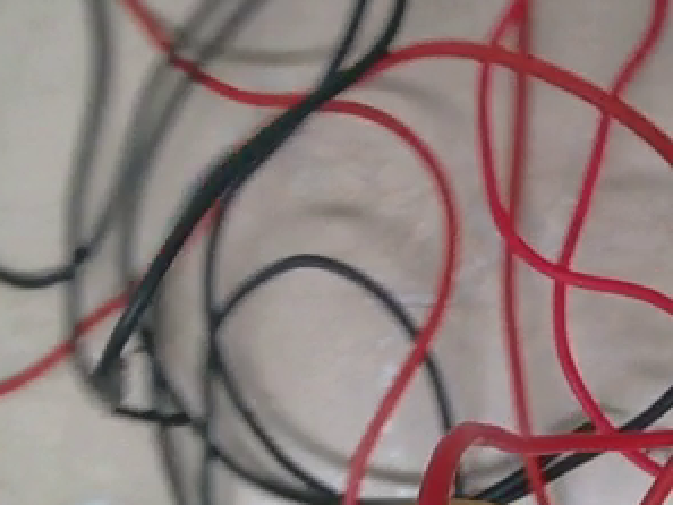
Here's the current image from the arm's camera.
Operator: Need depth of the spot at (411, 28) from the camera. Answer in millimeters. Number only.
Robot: 219
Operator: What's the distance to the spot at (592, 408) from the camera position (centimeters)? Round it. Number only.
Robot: 21
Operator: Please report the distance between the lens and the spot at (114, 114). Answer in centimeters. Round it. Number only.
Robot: 25
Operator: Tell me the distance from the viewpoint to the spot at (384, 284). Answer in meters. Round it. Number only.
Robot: 0.23
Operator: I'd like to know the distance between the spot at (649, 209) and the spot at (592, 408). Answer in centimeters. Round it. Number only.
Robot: 5
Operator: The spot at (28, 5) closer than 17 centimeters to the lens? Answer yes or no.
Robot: no
